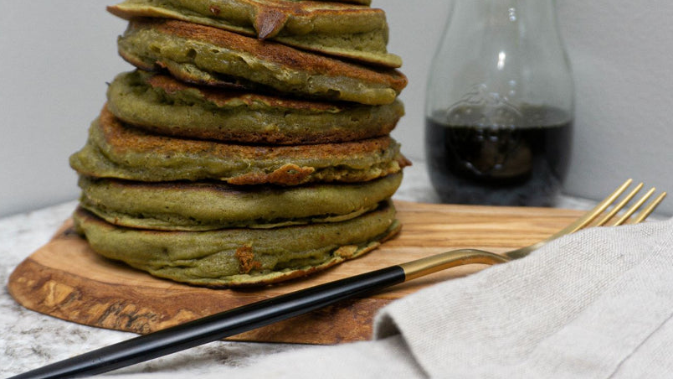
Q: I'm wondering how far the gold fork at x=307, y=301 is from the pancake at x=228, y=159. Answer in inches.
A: 2.4 inches
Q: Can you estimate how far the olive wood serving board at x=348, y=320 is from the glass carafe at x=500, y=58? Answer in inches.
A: 6.9 inches
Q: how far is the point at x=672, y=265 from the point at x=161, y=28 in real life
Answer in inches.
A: 7.4 inches
